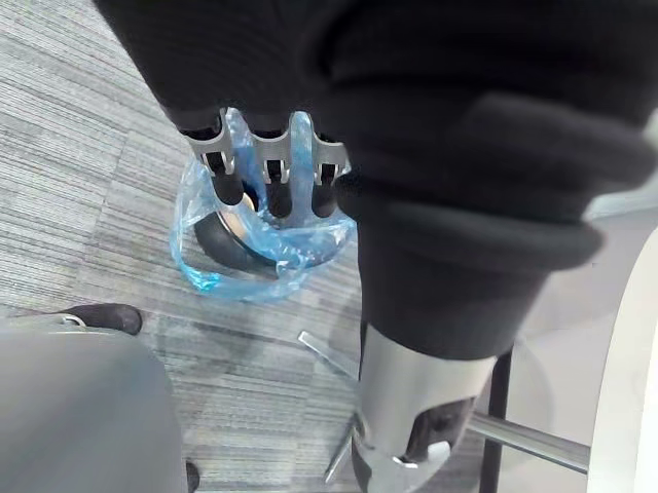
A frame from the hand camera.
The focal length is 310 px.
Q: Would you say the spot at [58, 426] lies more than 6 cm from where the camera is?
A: Yes
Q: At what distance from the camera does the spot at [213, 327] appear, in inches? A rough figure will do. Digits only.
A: 23
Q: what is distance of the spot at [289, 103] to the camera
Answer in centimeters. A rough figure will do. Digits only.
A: 7
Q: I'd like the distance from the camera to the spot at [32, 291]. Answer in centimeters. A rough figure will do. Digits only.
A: 46
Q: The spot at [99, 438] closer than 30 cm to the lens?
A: Yes
